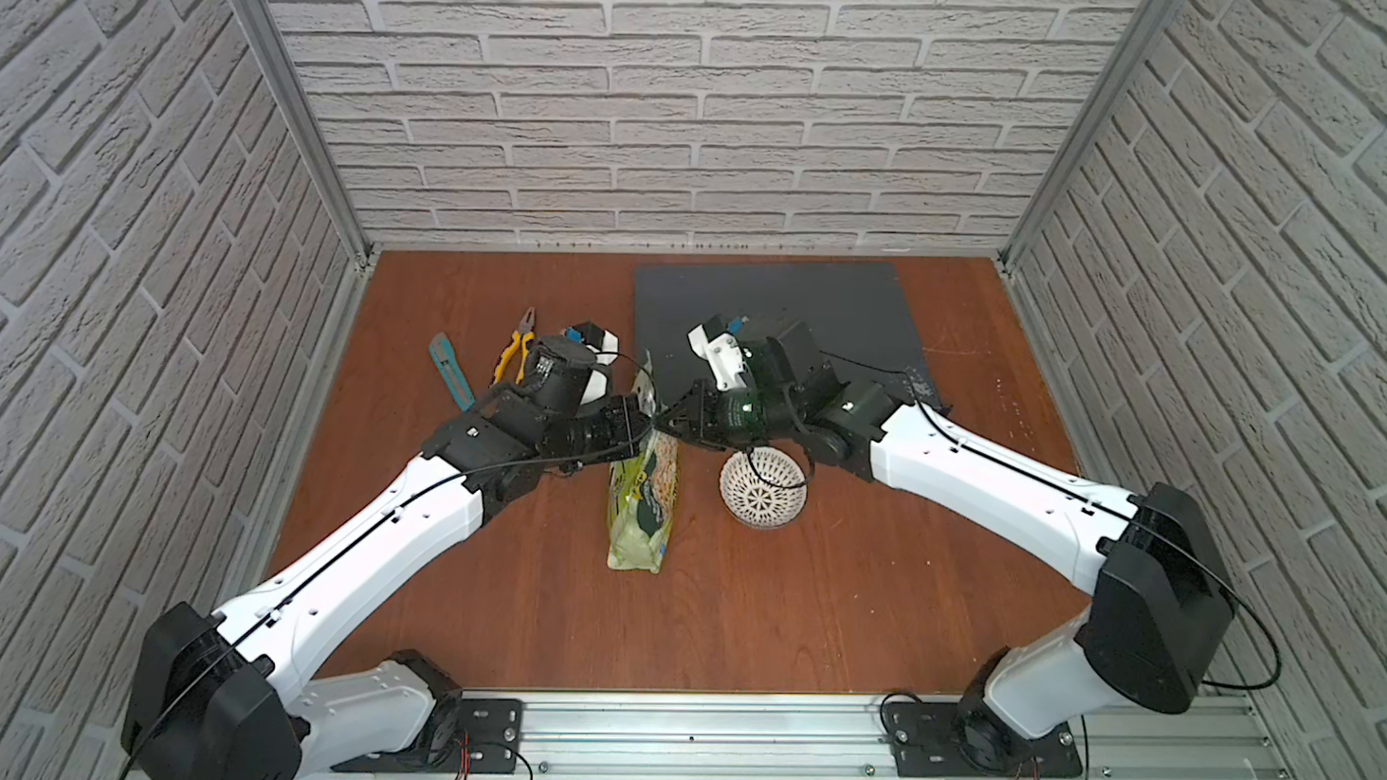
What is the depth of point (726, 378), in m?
0.735
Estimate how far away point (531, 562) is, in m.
0.883
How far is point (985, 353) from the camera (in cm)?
109.7
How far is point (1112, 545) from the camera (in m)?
0.447
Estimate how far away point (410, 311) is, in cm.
115.0
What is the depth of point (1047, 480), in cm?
49.3
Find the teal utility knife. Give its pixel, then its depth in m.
(448, 360), 1.065 m
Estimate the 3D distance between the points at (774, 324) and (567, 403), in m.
0.205
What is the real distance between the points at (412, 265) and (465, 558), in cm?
55.9
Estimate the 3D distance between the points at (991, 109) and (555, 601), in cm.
95.2
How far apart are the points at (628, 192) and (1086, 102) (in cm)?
71.5
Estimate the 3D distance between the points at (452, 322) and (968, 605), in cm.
85.1
